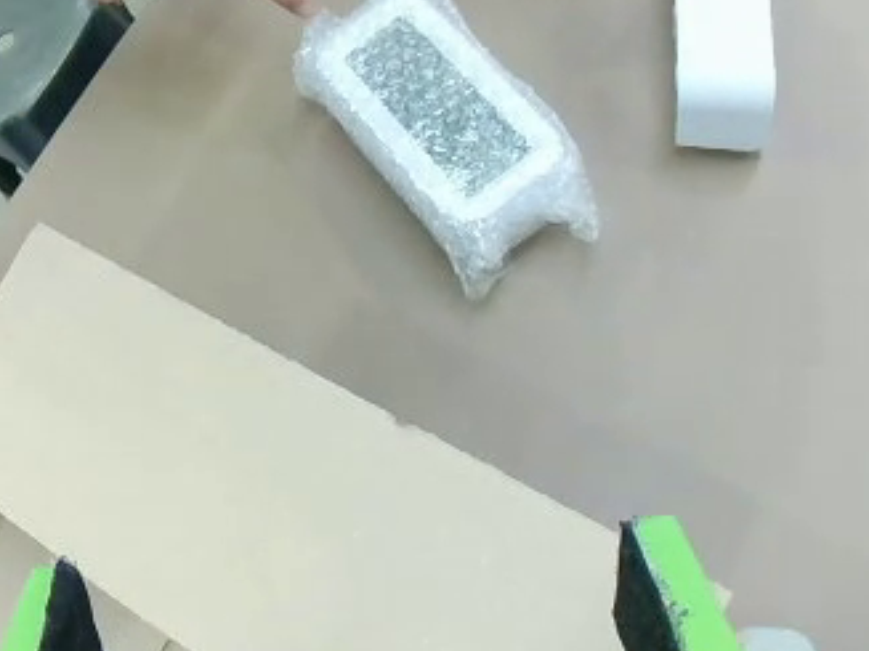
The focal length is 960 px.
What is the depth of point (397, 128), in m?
0.472
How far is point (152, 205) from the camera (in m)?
0.555
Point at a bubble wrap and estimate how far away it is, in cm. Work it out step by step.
Location: (455, 134)
Endpoints: (389, 182), (514, 79)
Apparent size = √((514 - 389)² + (182 - 79)²) = 162 px
Real size ≈ 8.1 cm
Depth = focal length × real size / apparent size = 960 × 8.1 / 162 = 48.0 cm
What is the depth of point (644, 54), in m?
0.500
